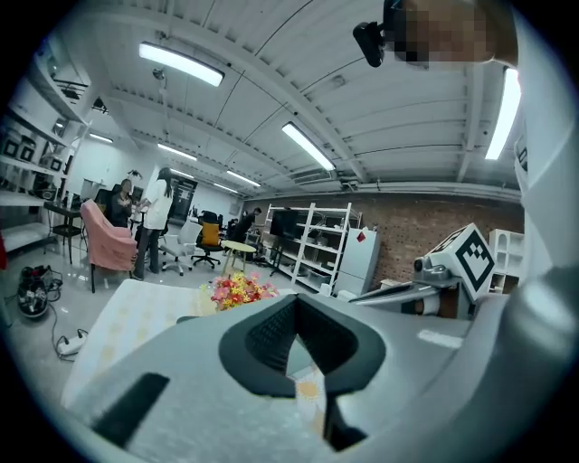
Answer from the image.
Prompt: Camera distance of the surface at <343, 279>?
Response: 2.452 m

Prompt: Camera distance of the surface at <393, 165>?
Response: 2.255 m

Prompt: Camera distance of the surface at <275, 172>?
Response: 4.268 m

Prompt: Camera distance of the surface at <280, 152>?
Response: 3.045 m

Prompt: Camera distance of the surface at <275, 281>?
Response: 2.998 m

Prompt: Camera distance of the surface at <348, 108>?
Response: 1.426 m

